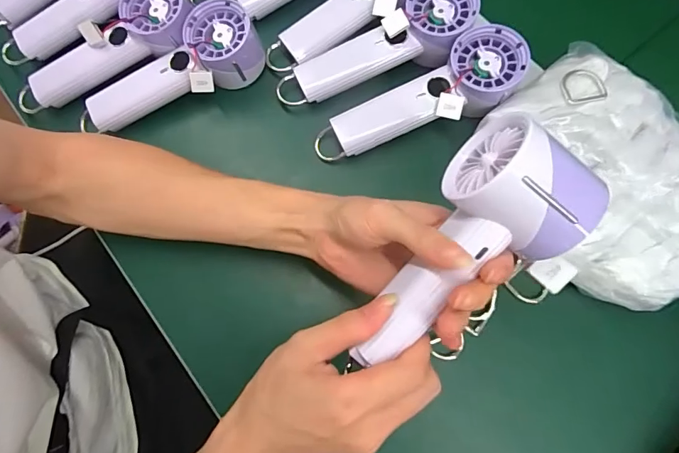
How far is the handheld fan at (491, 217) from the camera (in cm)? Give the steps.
Edges: (350, 350), (609, 191)
True size ≈ 17.6 cm
Size in the image = √((609 - 350)² + (350 - 191)²) = 304 px
Focal length ≈ 440 px
Distance from the camera = focal length · true size / size in the image = 440 · 17.6 / 304 = 25.5 cm
